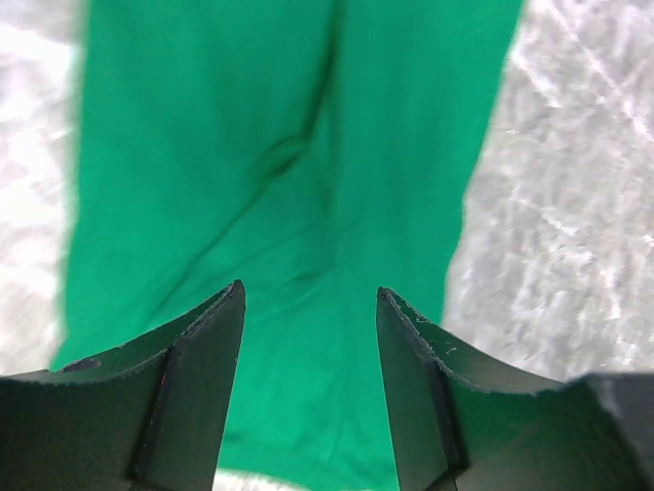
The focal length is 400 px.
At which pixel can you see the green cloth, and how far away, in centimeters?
(296, 153), 21.1 centimeters

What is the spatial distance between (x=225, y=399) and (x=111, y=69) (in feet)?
0.55

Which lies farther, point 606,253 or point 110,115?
point 606,253

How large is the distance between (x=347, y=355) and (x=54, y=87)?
0.21 m

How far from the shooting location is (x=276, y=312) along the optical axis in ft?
0.78

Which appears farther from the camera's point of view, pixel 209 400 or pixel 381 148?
pixel 381 148

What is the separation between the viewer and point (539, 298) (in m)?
0.26

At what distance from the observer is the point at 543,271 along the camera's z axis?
253 mm

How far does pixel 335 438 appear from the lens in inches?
10.55

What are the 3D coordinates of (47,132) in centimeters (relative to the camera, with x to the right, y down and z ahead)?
(-14.0, -5.8, 20.0)

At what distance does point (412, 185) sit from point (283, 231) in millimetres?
76

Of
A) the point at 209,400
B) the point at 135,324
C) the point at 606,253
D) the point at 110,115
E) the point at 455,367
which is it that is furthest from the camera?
the point at 606,253

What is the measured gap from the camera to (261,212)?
0.22 metres

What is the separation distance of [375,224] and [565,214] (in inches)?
4.72

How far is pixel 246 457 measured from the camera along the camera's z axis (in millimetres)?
270

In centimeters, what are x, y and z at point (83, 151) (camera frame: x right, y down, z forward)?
(-12.4, -4.9, 20.3)

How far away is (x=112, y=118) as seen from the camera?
0.20 m

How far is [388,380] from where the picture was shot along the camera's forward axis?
12.1 centimetres
